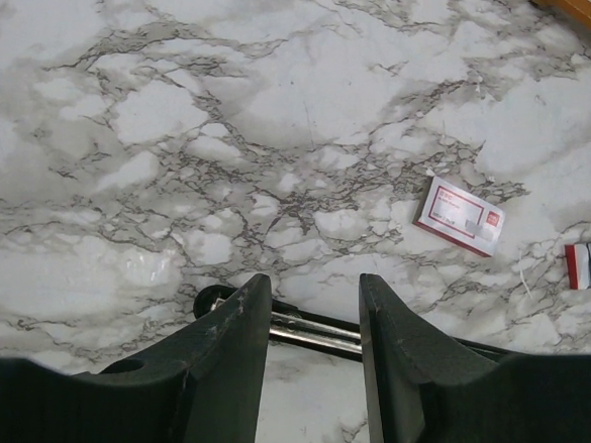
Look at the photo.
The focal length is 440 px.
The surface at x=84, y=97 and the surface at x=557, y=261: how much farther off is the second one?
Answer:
Just about 51 mm.
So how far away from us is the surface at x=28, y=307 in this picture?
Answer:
I'd say 278 mm.
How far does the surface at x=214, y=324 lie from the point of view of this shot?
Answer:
99 mm or so.
